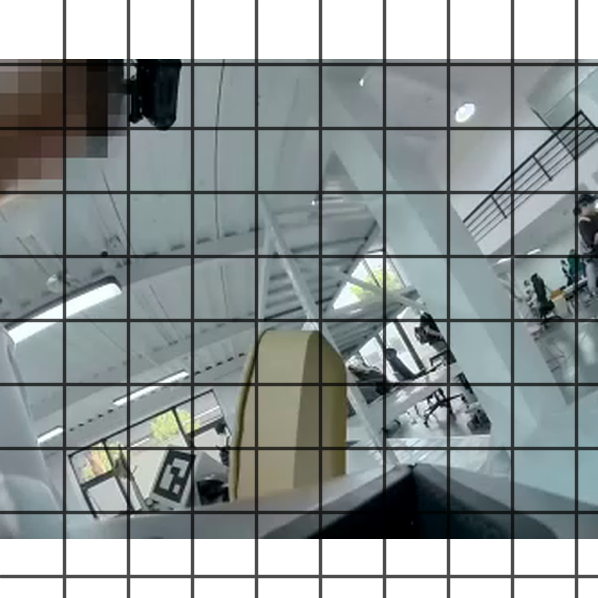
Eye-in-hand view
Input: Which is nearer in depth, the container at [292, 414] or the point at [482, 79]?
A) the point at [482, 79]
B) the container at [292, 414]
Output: B)
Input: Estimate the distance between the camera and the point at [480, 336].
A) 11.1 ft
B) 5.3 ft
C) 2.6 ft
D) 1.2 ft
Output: C)
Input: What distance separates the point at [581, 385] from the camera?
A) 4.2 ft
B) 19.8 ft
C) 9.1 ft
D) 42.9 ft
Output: A)
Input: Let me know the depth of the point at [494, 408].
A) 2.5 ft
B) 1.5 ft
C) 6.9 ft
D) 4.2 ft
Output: A)
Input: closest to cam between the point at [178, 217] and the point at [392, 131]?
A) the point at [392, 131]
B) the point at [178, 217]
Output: A)
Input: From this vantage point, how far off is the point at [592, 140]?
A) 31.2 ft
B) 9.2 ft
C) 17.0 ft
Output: B)
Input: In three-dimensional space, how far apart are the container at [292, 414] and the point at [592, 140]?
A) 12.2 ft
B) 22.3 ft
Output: B)
